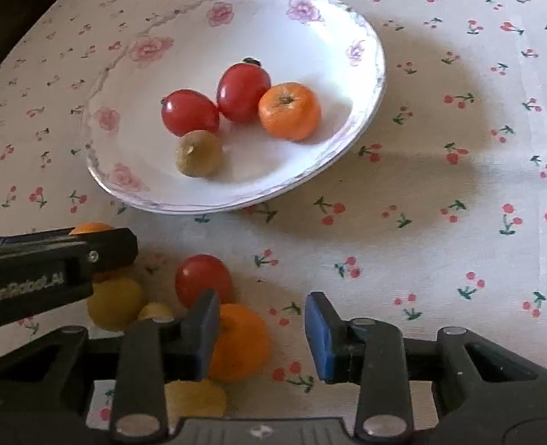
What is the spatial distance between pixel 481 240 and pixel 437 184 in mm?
39

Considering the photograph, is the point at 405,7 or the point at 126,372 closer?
the point at 126,372

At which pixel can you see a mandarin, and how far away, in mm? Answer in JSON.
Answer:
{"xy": [236, 347], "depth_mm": 170}

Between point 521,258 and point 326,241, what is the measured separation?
0.101 metres

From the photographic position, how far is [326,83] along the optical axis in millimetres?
247

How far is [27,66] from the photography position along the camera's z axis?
34.8cm

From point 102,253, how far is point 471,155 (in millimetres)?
195

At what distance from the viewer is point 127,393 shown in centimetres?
6.6

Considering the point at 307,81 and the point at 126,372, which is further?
the point at 307,81

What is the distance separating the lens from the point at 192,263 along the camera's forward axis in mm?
193

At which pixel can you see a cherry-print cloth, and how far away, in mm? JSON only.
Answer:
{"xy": [510, 149], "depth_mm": 209}

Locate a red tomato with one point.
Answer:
(201,278)

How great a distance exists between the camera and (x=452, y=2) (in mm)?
273

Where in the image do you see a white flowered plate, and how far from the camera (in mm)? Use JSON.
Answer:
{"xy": [329, 36], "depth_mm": 254}

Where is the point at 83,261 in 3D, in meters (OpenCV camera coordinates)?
(-0.065, 0.014, 0.135)

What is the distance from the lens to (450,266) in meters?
0.191

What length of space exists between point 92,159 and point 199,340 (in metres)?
0.161

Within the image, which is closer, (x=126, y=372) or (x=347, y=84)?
(x=126, y=372)

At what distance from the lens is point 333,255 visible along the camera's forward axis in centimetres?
20.6

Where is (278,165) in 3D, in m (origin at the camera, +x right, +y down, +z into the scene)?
(0.003, -0.030, 0.225)

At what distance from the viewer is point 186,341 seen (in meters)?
0.100
